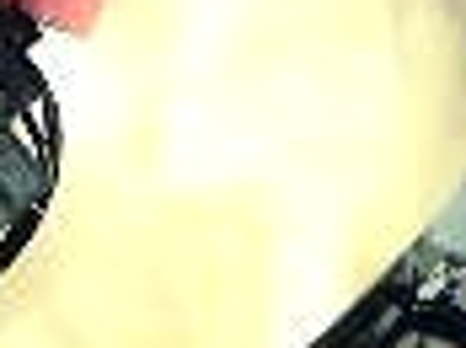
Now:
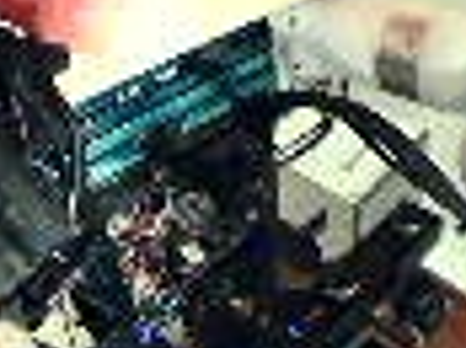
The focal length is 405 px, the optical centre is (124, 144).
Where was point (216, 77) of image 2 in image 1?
hidden
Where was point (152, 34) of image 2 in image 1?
[315, 310]
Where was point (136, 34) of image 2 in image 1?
[296, 319]
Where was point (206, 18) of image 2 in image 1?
[375, 260]
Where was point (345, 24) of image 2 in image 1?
out of view
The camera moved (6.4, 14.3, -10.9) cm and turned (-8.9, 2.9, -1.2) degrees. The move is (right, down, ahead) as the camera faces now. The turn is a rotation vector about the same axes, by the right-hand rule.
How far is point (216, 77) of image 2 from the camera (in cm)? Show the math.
In image 1: hidden, so can't triangulate
Depth ≈ 42.5 cm
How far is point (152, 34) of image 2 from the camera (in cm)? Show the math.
In image 1: (315, 310)
Lens distortion: too large to triangulate
Depth ≈ 31.1 cm
